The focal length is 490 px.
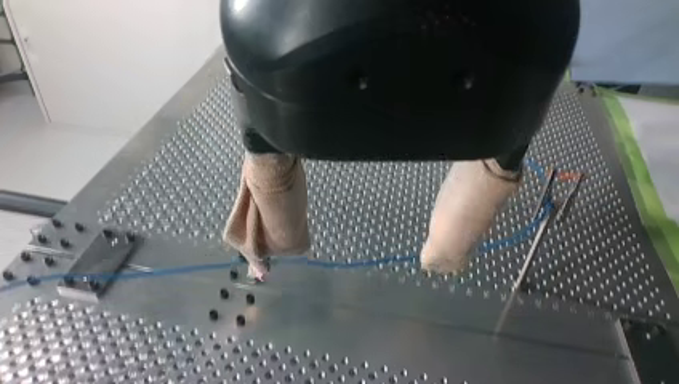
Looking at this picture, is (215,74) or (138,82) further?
(138,82)

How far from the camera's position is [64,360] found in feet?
1.561

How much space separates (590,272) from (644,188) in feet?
0.822

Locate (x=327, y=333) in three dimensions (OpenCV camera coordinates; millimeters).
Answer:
(-19, 135, 519)

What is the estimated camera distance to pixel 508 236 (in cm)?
66.0

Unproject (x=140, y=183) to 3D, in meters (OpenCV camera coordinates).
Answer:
(-0.291, -0.034, 0.694)

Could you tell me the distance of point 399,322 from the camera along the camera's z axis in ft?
1.764

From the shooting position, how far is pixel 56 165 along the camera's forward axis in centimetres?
180.4

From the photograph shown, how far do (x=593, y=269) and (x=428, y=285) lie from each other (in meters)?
0.220

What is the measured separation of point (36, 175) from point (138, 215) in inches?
55.19

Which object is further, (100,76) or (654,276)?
(100,76)

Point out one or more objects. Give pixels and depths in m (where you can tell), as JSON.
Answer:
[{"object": "thin post", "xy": [534, 248], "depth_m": 0.553}, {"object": "small metal block", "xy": [93, 260], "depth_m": 0.571}, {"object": "blue cable", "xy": [176, 271]}]

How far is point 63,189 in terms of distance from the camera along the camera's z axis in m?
1.705

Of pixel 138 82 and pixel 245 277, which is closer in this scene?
pixel 245 277

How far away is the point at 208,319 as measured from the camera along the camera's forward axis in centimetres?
52.3

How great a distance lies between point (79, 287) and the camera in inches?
21.26

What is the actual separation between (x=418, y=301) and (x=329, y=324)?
0.359 ft

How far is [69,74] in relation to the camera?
181.9 centimetres
